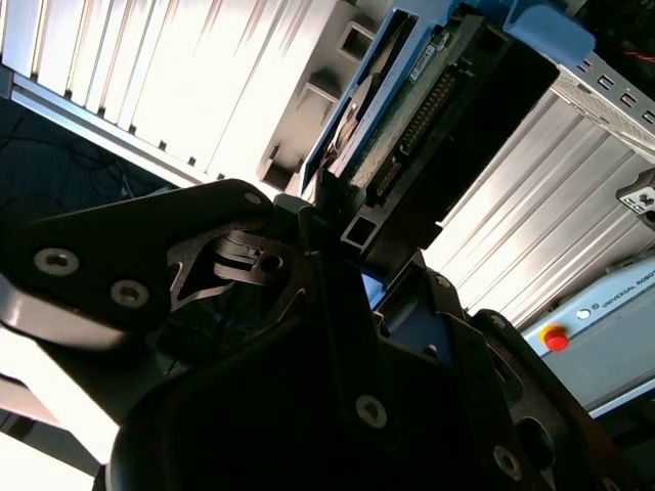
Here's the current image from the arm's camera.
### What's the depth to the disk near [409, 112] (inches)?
about 4.4 inches

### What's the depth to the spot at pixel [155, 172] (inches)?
about 20.5 inches

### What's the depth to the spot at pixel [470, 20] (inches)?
about 4.0 inches

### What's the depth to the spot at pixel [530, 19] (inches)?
about 3.7 inches

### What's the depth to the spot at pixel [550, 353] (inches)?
about 23.1 inches

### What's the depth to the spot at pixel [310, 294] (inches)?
about 3.7 inches

